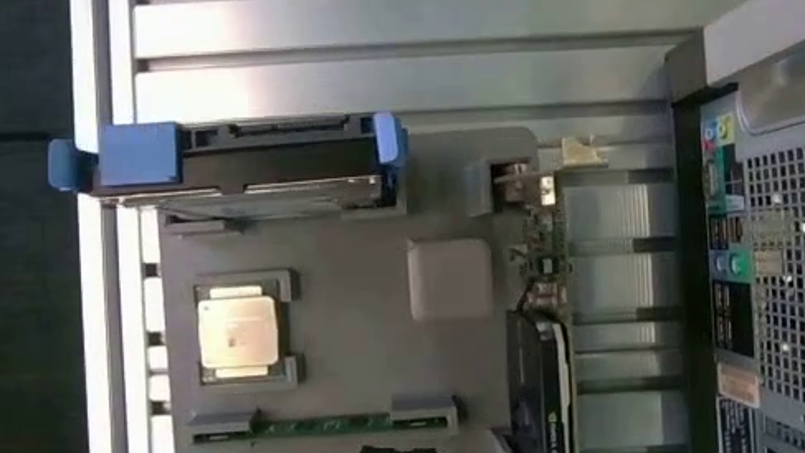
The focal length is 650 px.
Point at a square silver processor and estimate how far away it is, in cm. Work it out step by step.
Pixel: (240, 321)
Edges: (236, 287), (241, 376)
Size in pixels = √((241 - 236)² + (376 - 287)²) = 89 px
Physical size ≈ 4.9 cm
Depth = focal length · physical size / size in pixels = 650 · 4.9 / 89 = 35.8 cm
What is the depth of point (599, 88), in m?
0.376
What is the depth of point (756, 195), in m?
0.309
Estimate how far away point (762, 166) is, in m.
0.302
